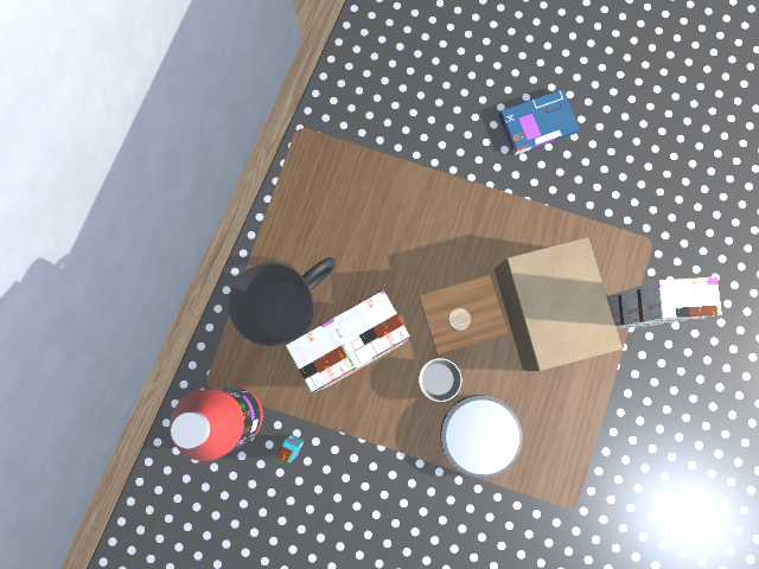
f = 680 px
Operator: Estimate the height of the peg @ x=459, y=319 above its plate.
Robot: 1.0 centimetres
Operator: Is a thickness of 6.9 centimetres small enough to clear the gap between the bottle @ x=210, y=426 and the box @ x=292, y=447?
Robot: nope
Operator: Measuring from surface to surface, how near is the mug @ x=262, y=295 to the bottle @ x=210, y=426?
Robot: 5.3 centimetres
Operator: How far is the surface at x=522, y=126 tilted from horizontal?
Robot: 0°
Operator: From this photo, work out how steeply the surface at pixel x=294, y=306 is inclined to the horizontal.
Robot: 0°
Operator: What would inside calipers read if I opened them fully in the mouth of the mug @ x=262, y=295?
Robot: 8.0 centimetres
